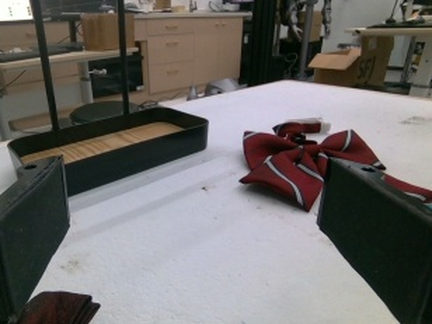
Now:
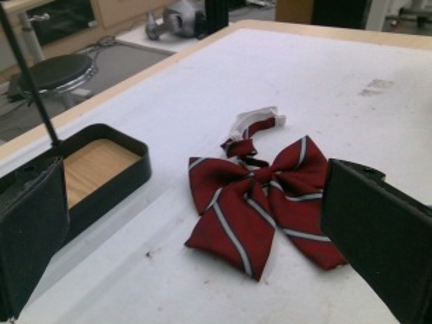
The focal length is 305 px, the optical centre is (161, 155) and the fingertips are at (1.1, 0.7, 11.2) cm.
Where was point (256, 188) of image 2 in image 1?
[306, 156]
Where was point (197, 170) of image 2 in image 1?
[250, 140]
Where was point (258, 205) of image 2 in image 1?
[307, 168]
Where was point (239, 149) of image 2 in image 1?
[289, 129]
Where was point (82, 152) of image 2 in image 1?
[140, 127]
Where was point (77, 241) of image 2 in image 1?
[139, 176]
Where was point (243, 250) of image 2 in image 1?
[296, 187]
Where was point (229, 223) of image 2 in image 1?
[282, 173]
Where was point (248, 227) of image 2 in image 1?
[300, 177]
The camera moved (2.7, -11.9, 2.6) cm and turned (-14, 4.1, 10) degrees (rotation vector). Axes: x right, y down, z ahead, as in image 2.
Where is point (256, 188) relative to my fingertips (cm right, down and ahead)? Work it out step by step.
In image 1: (306, 156)
Lens distortion: small
With the camera's turn undone = (306, 156) rotated by (14, -4.1, -10) degrees = (277, 58)
Shift in y = 58 - 188 = -130 px
Pixels from centre = 58 - 155 = -97 px
Depth = (focal length × move down - pixels from centre × move ahead) / shift = (305 × (-11.9) - (-97) × 2.6) / (-130) = (-3629.5 - (-252.2)) / (-130) = -3377.3 / (-130) = 26.0 cm
Right of the camera = (x - centre x) × depth / focal length = (256 - 161) × 26.0 / 305 = 8.1 cm
Down from the camera = (y - centre y) × depth / focal length = (188 - 155) × 26.0 / 305 = 2.8 cm
Offset = (right, down, depth) - fingertips = (8.1, 2.8, 26.0) - (1.1, 0.7, 11.2) = (7.0, 2.1, 14.8) cm
Between the fingers? no
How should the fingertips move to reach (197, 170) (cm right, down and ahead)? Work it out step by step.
In image 1: (250, 140)
Lens distortion: small
With the camera's turn undone = (250, 140) rotated by (14, -4.1, -10) degrees = (220, 50)
Shift in y = 50 - 170 = -120 px
Pixels from centre = 50 - 155 = -105 px
Depth = (focal length × move down - pixels from centre × move ahead) / shift = (305 × (-11.9) - (-105) × 2.6) / (-120) = (-3629.5 - (-273)) / (-120) = -3356.5 / (-120) = 28.0 cm
Right of the camera = (x - centre x) × depth / focal length = (197 - 161) × 28.0 / 305 = 3.3 cm
Down from the camera = (y - centre y) × depth / focal length = (170 - 155) × 28.0 / 305 = 1.4 cm
Offset = (right, down, depth) - fingertips = (3.3, 1.4, 28.0) - (1.1, 0.7, 11.2) = (2.2, 0.7, 16.8) cm
Between the fingers? no
